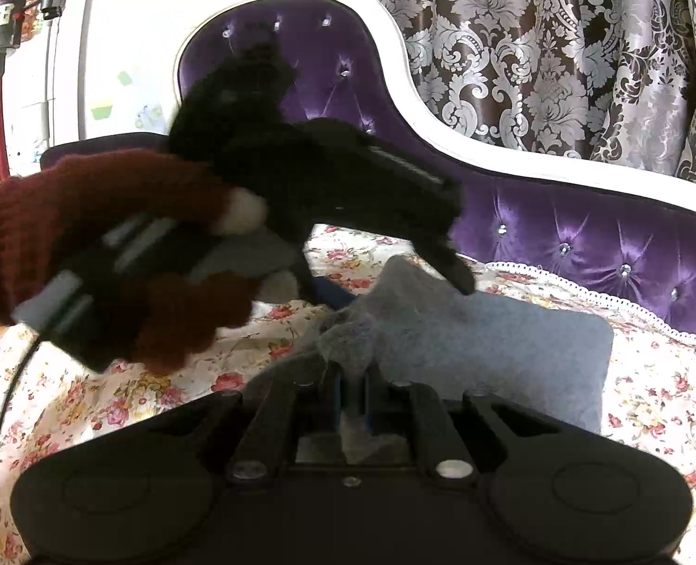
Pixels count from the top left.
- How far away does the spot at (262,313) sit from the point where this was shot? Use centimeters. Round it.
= 31
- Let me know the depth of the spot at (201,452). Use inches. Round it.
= 2
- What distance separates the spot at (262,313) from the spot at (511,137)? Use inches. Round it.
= 19
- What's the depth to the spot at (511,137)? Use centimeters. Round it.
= 49
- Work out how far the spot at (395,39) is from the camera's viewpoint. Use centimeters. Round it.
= 50
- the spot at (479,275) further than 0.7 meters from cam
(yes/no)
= No.
